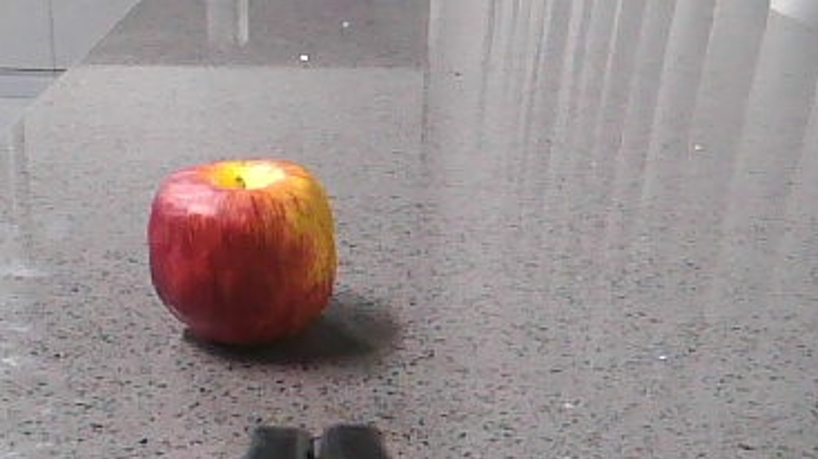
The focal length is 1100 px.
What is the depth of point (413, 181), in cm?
61.3
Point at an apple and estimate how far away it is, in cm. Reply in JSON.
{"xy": [244, 252], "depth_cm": 38.9}
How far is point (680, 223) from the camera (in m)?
0.556
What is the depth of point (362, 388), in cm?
39.1
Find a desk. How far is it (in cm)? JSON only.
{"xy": [678, 290], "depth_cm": 48.0}
